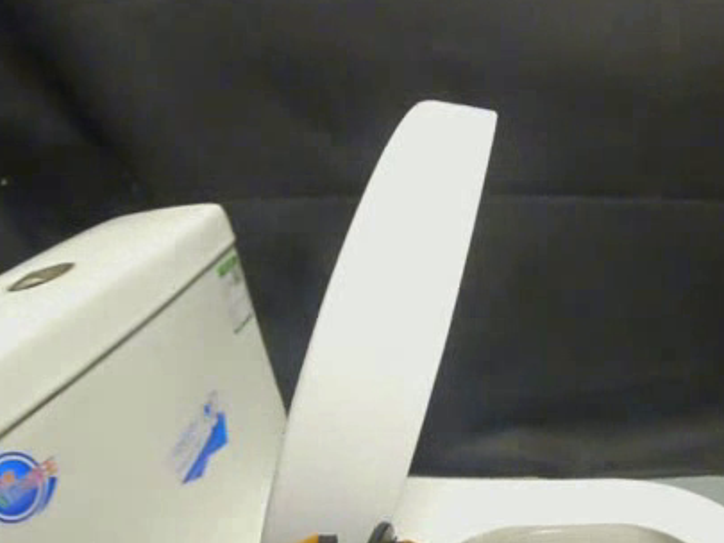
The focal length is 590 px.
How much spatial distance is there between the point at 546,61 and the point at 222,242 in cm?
53.2

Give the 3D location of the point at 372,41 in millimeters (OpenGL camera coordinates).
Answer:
(15, 365, -754)

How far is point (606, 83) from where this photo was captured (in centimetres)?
71.0

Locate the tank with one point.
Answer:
[61, 381]

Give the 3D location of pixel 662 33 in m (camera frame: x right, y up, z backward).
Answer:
(0.409, 0.381, -0.666)

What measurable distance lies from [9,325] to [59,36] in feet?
2.710

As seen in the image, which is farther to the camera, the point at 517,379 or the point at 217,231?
the point at 517,379

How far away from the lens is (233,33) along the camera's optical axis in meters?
0.784

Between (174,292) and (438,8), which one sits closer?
(174,292)

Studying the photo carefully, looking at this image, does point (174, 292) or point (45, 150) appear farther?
point (45, 150)

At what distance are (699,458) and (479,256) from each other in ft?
1.863

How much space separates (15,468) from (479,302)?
0.726 metres

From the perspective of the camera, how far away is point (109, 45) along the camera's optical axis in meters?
0.821

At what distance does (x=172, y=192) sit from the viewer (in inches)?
35.26

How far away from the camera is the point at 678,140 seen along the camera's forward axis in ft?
2.353

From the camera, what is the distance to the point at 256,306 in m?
0.939

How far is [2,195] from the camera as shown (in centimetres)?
98.2

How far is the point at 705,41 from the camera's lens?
2.152ft
